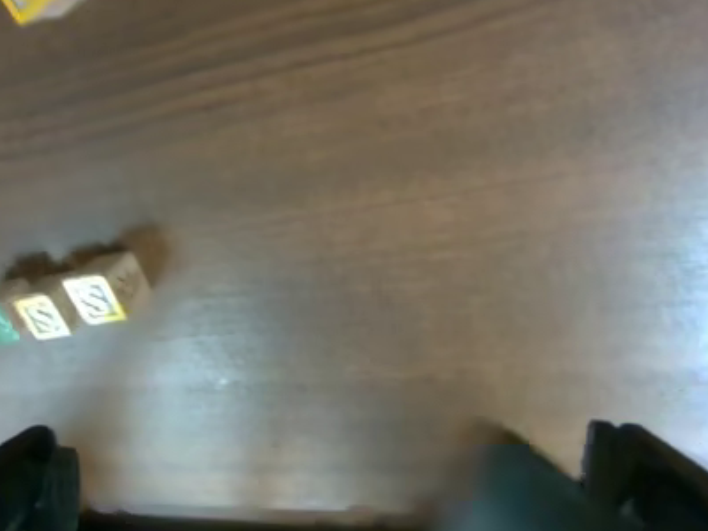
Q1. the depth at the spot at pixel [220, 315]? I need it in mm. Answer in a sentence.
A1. In camera coordinates, the spot at pixel [220, 315] has a depth of 351mm.

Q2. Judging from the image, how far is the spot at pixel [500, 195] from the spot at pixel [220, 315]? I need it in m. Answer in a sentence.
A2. The segment joining the spot at pixel [500, 195] and the spot at pixel [220, 315] has a length of 0.18m.

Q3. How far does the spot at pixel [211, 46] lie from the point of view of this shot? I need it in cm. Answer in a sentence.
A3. From the viewpoint of this photo, the spot at pixel [211, 46] is 27cm away.

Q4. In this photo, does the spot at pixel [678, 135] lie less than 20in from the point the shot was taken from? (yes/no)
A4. yes

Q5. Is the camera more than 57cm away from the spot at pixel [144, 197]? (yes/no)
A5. no

